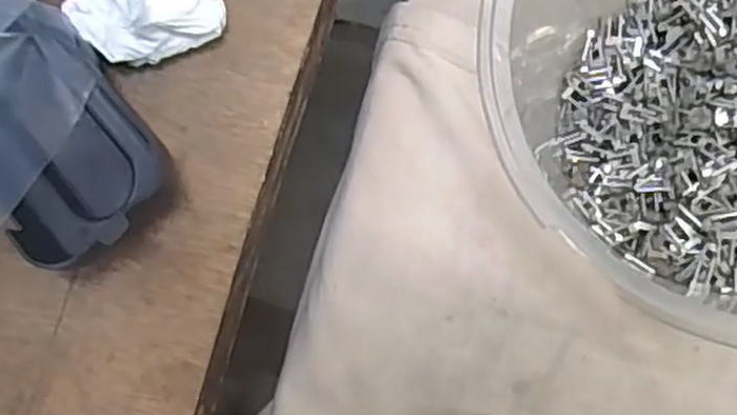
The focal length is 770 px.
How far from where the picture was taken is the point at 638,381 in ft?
0.751

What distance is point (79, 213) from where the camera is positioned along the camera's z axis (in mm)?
243

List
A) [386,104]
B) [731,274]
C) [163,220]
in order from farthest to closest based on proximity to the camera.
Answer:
[386,104] → [163,220] → [731,274]

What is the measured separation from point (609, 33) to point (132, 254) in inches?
6.59

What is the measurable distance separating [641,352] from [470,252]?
6.1 centimetres

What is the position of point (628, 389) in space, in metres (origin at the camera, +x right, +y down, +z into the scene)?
(0.079, 0.055, 0.230)

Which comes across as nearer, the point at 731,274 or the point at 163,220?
the point at 731,274

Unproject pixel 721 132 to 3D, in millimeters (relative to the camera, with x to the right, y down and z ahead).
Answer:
(103, -22, 223)

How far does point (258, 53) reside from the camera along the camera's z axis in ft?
0.804

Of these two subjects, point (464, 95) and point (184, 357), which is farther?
point (464, 95)

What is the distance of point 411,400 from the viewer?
0.242 meters

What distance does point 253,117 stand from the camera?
0.243 metres

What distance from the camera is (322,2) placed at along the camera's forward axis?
0.805 feet

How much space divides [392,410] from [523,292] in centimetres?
5.7

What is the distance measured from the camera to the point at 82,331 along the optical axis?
0.242 meters

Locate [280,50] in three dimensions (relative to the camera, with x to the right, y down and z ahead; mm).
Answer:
(-28, -49, 244)

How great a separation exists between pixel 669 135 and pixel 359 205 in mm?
102

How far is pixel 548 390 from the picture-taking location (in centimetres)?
23.4

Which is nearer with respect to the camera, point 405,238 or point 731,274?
point 731,274

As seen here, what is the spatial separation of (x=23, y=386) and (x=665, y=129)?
8.48 inches

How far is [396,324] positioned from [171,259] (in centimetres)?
7.5

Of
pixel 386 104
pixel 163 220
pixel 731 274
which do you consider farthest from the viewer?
pixel 386 104

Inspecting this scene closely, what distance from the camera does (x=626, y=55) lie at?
24.5cm
